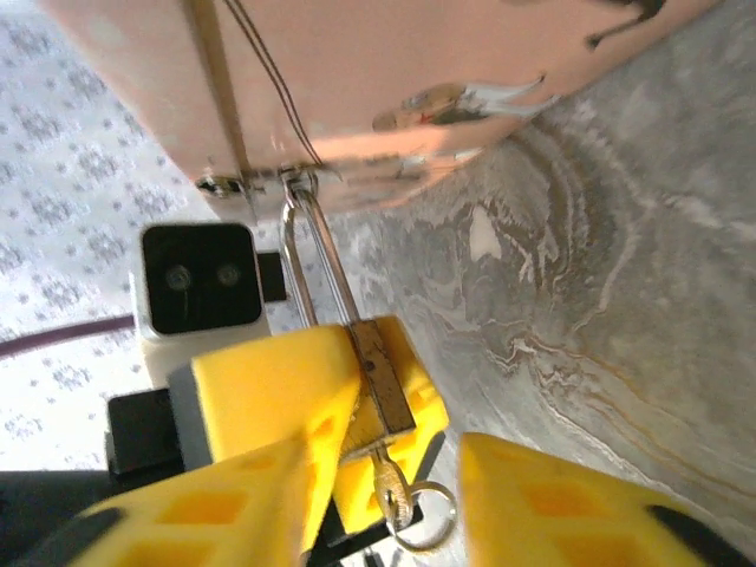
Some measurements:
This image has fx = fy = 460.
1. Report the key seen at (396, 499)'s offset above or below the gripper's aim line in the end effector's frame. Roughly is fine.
Down by 3 cm.
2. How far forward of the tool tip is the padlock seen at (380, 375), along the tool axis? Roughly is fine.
1 cm.
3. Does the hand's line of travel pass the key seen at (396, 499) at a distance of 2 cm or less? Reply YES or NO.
NO.
